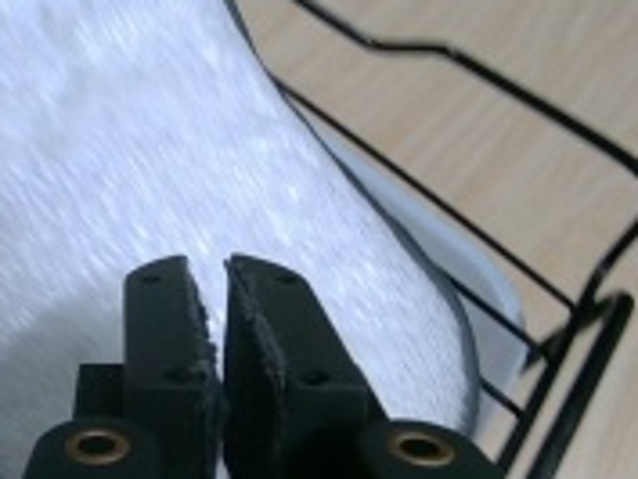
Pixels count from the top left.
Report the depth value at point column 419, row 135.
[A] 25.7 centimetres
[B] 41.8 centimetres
[A]
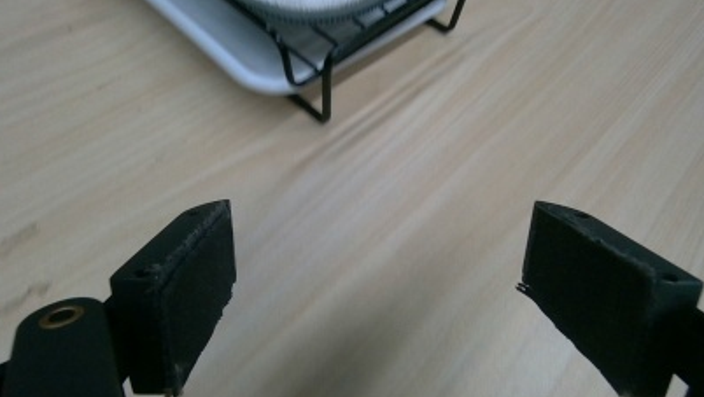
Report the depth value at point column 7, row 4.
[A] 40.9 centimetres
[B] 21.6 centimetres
[B]
